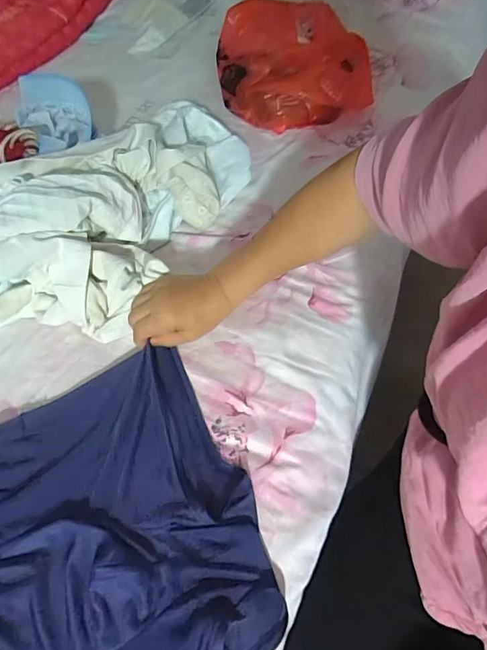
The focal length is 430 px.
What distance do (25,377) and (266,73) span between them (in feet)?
1.972

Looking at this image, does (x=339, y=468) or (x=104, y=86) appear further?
(x=104, y=86)

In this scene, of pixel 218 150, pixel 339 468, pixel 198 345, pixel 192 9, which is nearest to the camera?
pixel 339 468

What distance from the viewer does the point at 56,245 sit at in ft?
1.591

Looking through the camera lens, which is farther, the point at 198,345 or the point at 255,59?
the point at 255,59

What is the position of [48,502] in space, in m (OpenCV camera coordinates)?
(-0.185, 0.167, 0.421)

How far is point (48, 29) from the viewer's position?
95.1 cm

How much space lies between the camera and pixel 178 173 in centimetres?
58.6

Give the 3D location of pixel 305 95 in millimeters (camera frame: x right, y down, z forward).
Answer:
(104, -384, 688)

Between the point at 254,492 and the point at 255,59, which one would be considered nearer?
the point at 254,492

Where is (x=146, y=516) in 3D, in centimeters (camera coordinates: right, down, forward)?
(-8.8, 17.3, 40.0)

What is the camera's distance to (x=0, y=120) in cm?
87.0

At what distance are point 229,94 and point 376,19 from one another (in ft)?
1.736

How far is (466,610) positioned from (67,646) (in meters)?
0.318

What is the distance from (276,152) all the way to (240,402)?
45.1 cm

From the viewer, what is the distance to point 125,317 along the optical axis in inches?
20.17

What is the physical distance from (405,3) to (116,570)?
1.234m

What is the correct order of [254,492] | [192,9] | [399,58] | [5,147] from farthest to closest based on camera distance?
[192,9]
[399,58]
[5,147]
[254,492]

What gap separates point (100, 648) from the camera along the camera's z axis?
1.141 feet

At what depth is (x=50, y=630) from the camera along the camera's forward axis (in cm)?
36.0

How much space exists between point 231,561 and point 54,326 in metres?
0.344

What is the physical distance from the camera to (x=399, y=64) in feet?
2.793

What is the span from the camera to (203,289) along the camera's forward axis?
47.0 centimetres
